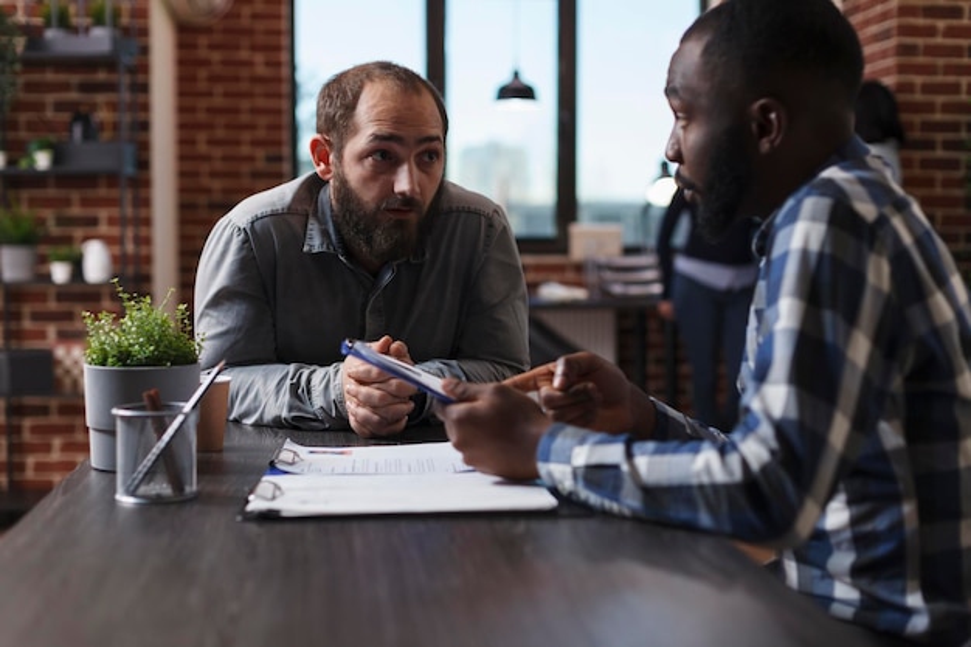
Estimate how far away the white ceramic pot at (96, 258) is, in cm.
444.5
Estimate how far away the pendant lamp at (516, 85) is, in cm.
528.1
